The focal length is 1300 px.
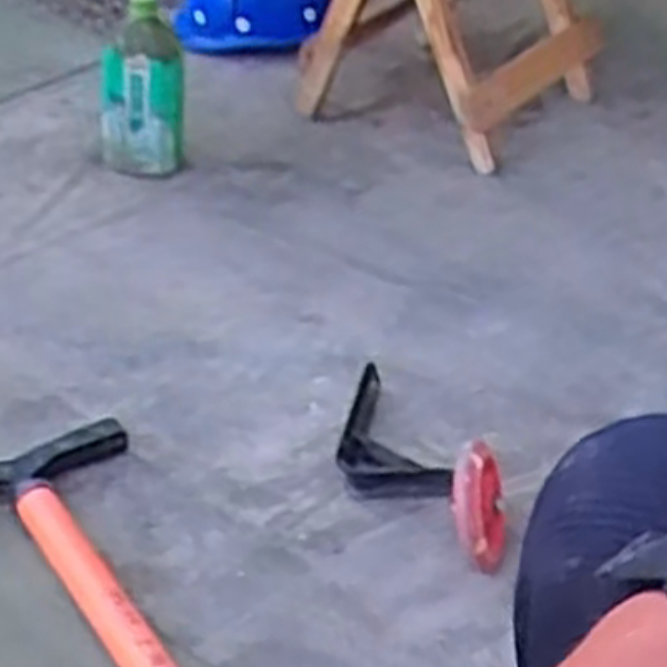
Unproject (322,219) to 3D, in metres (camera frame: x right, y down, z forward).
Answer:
(-0.012, -0.131, 1.530)

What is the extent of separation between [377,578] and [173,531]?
18.1cm

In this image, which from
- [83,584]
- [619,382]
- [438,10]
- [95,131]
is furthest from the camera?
[95,131]

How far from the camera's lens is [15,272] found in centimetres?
143.2

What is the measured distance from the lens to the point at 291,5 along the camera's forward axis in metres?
1.814

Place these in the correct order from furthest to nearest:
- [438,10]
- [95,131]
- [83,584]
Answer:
[95,131] → [438,10] → [83,584]

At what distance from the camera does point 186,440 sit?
1.221 meters

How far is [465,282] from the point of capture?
141.5 centimetres

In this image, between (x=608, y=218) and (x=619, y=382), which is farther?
(x=608, y=218)

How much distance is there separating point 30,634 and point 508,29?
4.138 ft

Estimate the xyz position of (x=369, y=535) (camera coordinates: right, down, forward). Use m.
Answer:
(0.030, 0.173, 1.113)

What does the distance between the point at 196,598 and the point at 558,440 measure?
0.385m

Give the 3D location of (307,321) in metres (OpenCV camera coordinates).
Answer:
(-0.027, -0.013, 1.379)

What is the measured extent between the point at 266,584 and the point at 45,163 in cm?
75.6

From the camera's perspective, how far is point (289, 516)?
1134mm

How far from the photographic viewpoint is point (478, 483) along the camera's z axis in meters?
1.017

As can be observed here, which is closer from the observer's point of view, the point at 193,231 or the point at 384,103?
the point at 193,231

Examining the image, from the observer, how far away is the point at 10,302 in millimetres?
1403

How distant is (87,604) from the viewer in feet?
3.418

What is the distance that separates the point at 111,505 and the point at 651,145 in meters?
0.837

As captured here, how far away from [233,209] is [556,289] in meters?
0.410

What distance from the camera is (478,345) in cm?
133.3

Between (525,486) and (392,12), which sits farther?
(392,12)
